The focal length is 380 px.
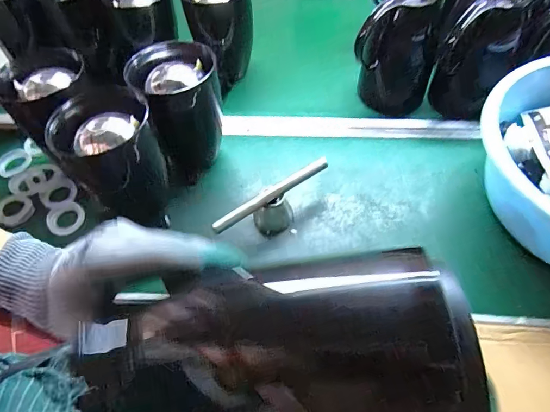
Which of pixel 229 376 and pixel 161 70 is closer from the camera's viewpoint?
pixel 229 376

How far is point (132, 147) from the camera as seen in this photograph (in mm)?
577

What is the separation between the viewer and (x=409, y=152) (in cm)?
67.0

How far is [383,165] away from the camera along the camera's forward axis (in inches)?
25.80

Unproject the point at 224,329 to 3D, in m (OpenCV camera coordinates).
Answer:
(-0.029, 0.072, 0.221)

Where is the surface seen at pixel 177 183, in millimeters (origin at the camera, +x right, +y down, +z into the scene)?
(-169, -40, 657)

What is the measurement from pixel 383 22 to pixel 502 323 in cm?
48.3

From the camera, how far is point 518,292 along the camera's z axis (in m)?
0.530

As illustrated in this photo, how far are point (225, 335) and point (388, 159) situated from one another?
0.523 meters

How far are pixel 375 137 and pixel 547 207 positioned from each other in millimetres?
312

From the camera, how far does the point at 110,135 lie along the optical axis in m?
0.494

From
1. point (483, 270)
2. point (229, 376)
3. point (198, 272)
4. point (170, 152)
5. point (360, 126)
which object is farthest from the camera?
point (360, 126)

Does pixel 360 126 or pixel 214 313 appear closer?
pixel 214 313

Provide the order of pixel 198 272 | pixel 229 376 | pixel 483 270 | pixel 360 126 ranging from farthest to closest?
pixel 360 126 > pixel 483 270 > pixel 198 272 > pixel 229 376

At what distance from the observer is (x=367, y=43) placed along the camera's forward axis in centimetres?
65.2

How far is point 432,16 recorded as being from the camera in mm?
634

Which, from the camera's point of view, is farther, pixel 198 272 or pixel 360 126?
pixel 360 126

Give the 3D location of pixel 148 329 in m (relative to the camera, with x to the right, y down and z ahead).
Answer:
(-0.077, 0.076, 0.232)

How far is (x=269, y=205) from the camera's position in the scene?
55.4cm

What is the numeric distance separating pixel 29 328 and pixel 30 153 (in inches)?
12.82

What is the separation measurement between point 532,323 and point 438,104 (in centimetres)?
40.8

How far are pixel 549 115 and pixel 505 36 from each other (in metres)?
0.147

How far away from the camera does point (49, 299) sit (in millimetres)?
263
